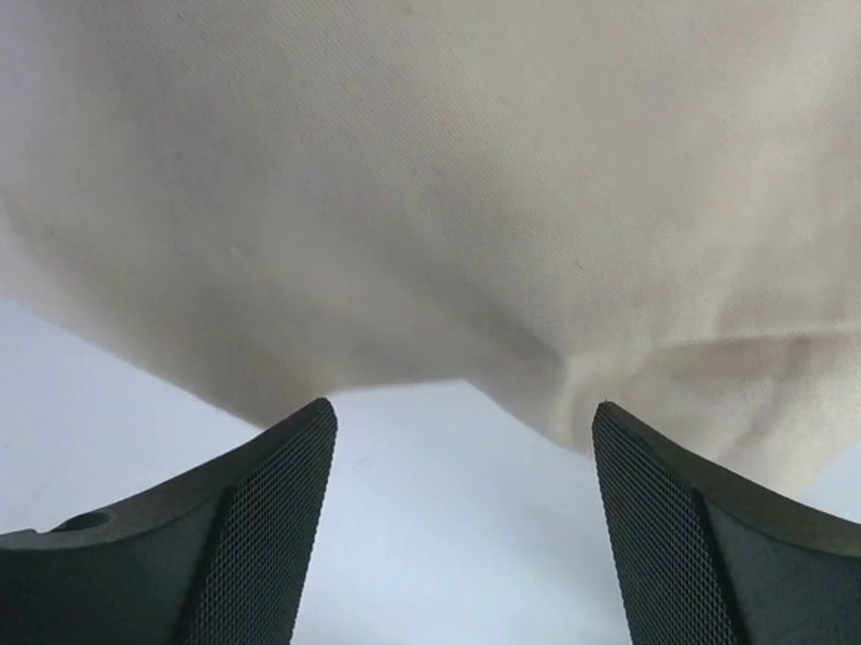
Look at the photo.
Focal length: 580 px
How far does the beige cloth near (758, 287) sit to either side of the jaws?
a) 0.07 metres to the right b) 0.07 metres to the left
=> a
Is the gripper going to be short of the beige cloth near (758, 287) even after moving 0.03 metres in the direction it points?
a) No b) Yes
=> a
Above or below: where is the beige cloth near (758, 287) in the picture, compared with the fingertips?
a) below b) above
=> b
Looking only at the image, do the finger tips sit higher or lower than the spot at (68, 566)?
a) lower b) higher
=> b
